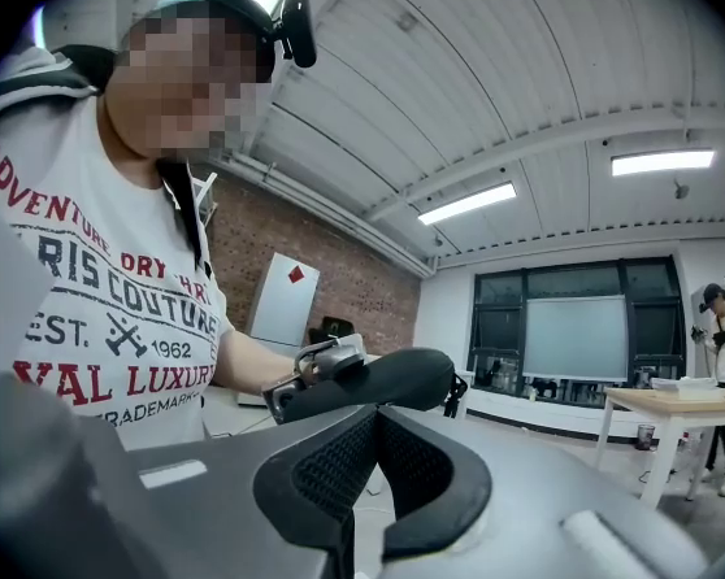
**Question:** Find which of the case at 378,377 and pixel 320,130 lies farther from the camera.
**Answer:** The more distant is pixel 320,130.

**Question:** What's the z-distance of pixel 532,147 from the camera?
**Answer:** The camera is 1.18 meters from pixel 532,147.

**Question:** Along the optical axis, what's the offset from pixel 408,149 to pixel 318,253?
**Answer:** That's about 0.98 meters.

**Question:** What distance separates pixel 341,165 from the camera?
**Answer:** Depth: 2.28 meters.

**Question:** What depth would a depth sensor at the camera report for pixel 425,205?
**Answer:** 2.62 meters from the camera.

